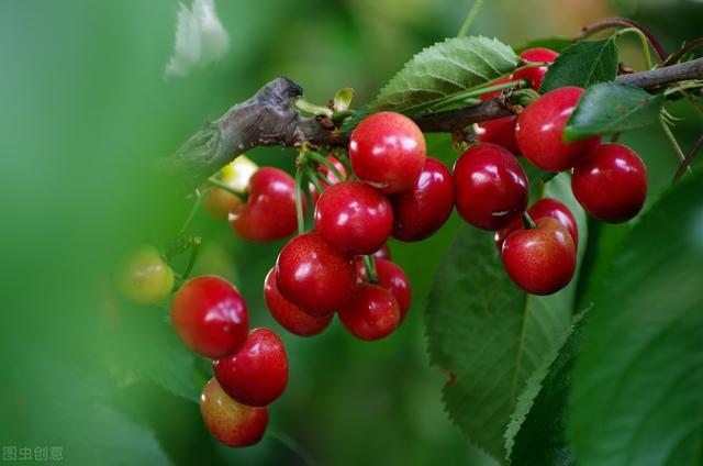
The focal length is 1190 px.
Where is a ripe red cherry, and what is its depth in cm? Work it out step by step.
Location: (490, 187)
Edges: (479, 144), (499, 229)
Size in the image = sqrt((499 - 479)**2 + (229 - 144)**2) = 87 px
Physical size ~ 2.0 cm
Depth = focal length * physical size / size in the image = 1190 * 2.0 / 87 = 27.4 cm
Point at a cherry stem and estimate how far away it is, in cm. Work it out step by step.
Location: (624, 24)
Edges: (581, 28), (666, 51)
Size in the image = sqrt((666 - 581)**2 + (51 - 28)**2) = 88 px
Physical size ~ 2.4 cm
Depth = focal length * physical size / size in the image = 1190 * 2.4 / 88 = 32.5 cm
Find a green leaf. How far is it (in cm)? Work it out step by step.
Location: (490, 331)
Edges: (475, 441), (549, 181)
Size in the image = sqrt((549 - 475)**2 + (441 - 181)**2) = 270 px
Physical size ~ 8.0 cm
Depth = focal length * physical size / size in the image = 1190 * 8.0 / 270 = 35.3 cm
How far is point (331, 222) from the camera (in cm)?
26.2
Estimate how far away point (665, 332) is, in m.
0.219
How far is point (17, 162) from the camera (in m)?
0.145
